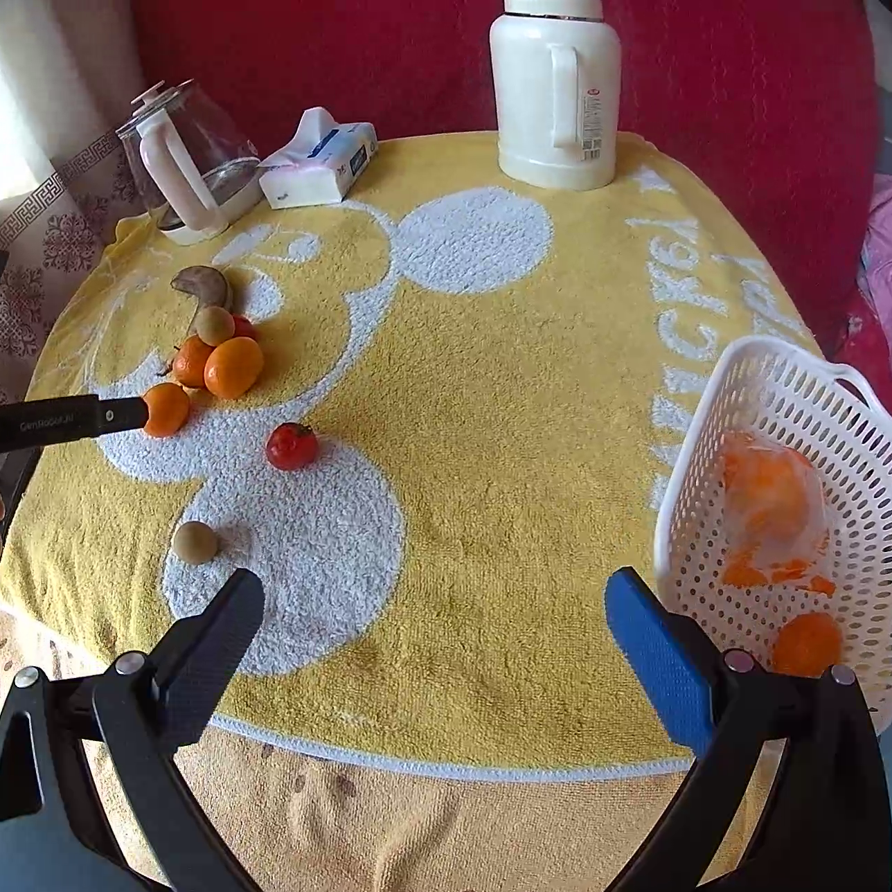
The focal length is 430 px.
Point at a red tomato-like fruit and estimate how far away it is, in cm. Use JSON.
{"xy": [290, 448], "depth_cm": 22.7}
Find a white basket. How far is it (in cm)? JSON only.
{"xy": [767, 386], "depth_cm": 16.7}
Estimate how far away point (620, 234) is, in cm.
30.0
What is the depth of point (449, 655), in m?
0.18
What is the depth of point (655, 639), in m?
0.08
